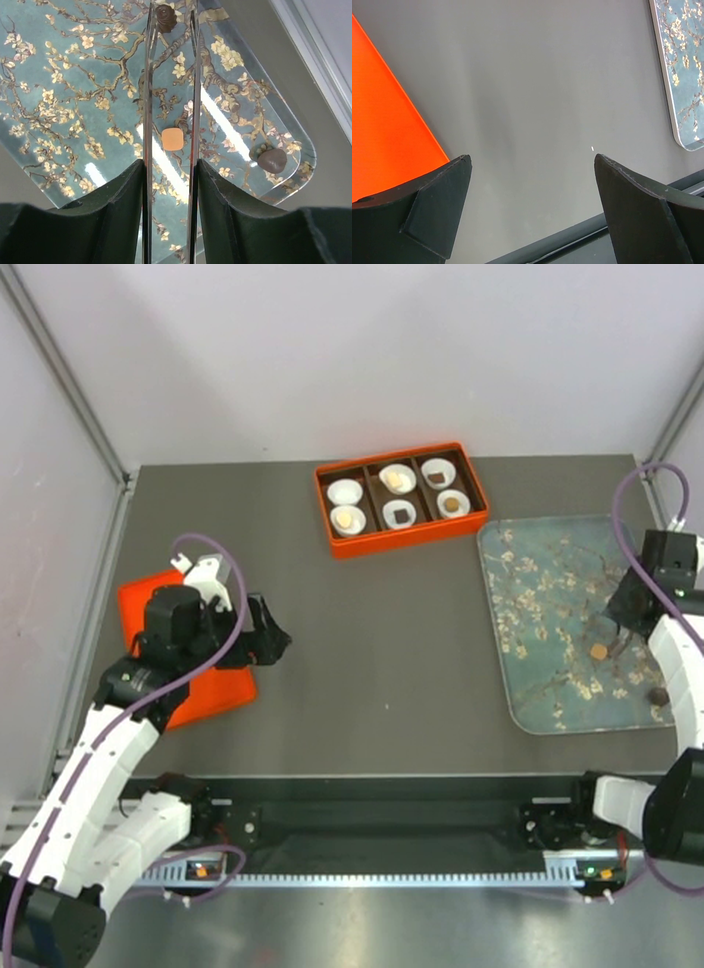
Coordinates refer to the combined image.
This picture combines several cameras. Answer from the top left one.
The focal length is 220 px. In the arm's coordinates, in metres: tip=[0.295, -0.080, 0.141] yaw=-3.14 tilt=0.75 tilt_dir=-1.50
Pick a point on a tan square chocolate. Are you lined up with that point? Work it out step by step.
Tan square chocolate: pixel (172, 138)
Spot straight below the gripper: (177, 139)
Error right in the image ≈ -0.005 m
Error up in the image ≈ 0.000 m
Image right, in the arm's axes = (cos(yaw), sin(yaw)) = (cos(-3.14), sin(-3.14)) = (-1.000, -0.002)
Image up, in the arm's axes = (-sin(yaw), cos(yaw)) = (0.002, -1.000)
Move = error right · image right + error up · image up = -0.005 · (-1.000, -0.002) + 0.000 · (0.002, -1.000) = (0.005, 0.000) m
New position = tip + move = (0.295, -0.080) + (0.005, 0.000) = (0.300, -0.080) m
Length of the move = √(0.005² + 0.000²) = 0.005 m
Lined up (within 0.02 m)? 0.005 < 0.02, so yes
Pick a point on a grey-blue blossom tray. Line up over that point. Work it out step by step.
Grey-blue blossom tray: pixel (66, 110)
Spot straight below the gripper: (177, 139)
Error right in the image ≈ -0.140 m
Error up in the image ≈ 0.032 m
Image right, in the arm's axes = (cos(yaw), sin(yaw)) = (cos(-3.14), sin(-3.14)) = (-1.000, -0.002)
Image up, in the arm's axes = (-sin(yaw), cos(yaw)) = (0.002, -1.000)
Move = error right · image right + error up · image up = -0.140 · (-1.000, -0.002) + 0.032 · (0.002, -1.000) = (0.140, -0.032) m
New position = tip + move = (0.295, -0.080) + (0.140, -0.032) = (0.435, -0.112) m
Length of the move = √(0.140² + (-0.032)²) = 0.144 m
Already lined up (within 0.02 m)? 0.144 ≥ 0.02, so no
